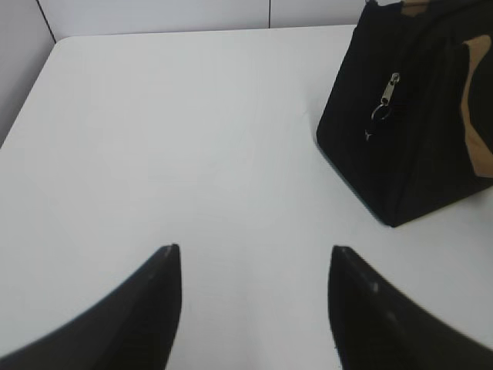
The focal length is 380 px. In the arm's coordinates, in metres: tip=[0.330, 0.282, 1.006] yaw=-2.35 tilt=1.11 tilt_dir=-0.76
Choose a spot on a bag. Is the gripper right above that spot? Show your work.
Bag: pixel (416, 131)
Spot straight below the gripper: below the image
Error right in the image ~ 0.144 m
Error up in the image ~ 0.204 m
Image right, in the arm's axes = (cos(yaw), sin(yaw)) = (cos(-2.35), sin(-2.35)) = (-0.703, -0.711)
Image up, in the arm's axes = (-sin(yaw), cos(yaw)) = (0.711, -0.703)
Move = error right * image right + error up * image up = 0.144 * (-0.703, -0.711) + 0.204 * (0.711, -0.703) = (0.044, -0.246) m
Goal = tip + move = (0.330, 0.282) + (0.044, -0.246) = (0.374, 0.036) m
Length of the move = sqrt(0.044**2 + (-0.246)**2) = 0.250 m
Lined up (within 0.02 m)? 0.250 >= 0.02, so no
